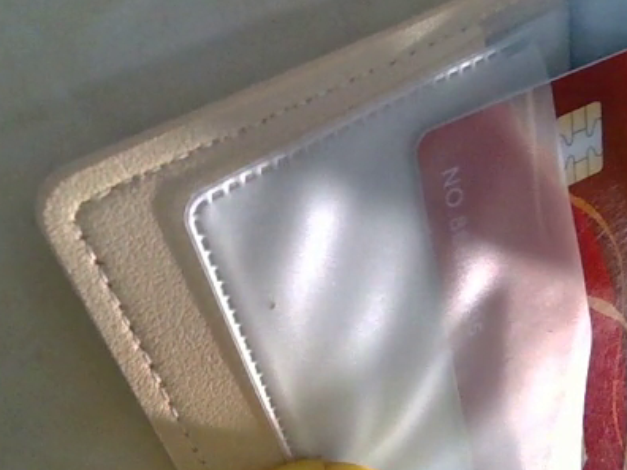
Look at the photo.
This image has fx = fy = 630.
How far is the spot at <167, 89> to the card holder seen at <127, 280>? -> 2.2 centimetres
Estimate depth: the spot at <198, 72>. -> 7.2 centimetres
Work out how far the spot at <43, 328> is from the spot at <46, 62>. -> 2.9 centimetres
How far into the scene is the spot at <167, 89>, counting from the camera? -> 7.1 centimetres
What's the depth to the spot at <43, 328>? -> 7.1 centimetres
Find the distance between the card holder seen at <127, 280> and the camera. -> 7.1 centimetres
Find the distance between the spot at <46, 62> and the camera. -> 6.4 centimetres
